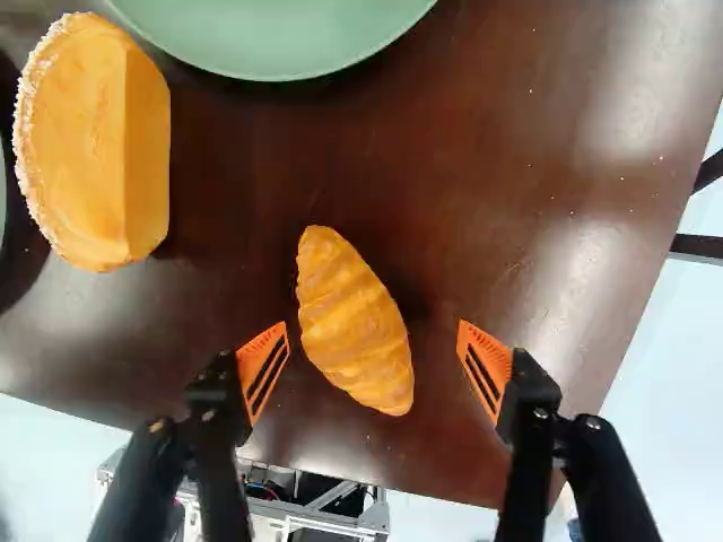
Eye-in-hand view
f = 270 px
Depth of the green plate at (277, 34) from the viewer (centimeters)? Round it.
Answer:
16 cm
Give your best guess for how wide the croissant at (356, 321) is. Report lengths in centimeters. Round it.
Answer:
6 cm
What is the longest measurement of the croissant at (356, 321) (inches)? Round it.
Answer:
4 in
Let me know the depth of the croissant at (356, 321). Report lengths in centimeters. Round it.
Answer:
16 cm
